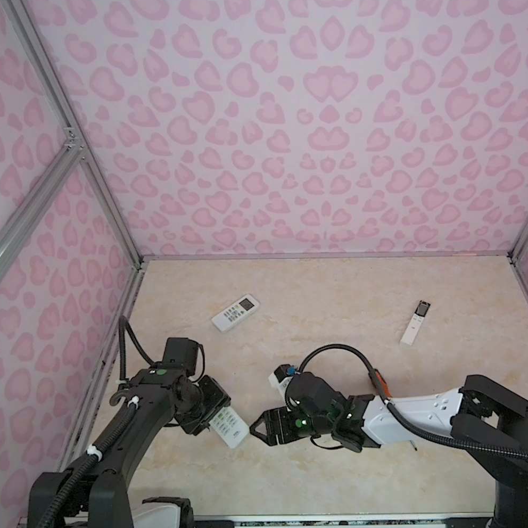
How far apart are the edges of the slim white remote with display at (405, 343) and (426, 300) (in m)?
0.145
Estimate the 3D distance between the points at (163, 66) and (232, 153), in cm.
23.5
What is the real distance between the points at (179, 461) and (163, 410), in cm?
33.3
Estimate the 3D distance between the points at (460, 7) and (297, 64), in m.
0.336
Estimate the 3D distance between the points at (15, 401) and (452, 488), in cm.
88.4
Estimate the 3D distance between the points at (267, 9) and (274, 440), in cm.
83.7
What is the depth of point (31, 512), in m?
0.409
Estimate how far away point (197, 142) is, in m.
0.978
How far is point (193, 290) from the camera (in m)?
1.150
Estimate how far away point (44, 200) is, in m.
0.791
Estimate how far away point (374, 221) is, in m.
1.177
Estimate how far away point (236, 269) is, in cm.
120.4
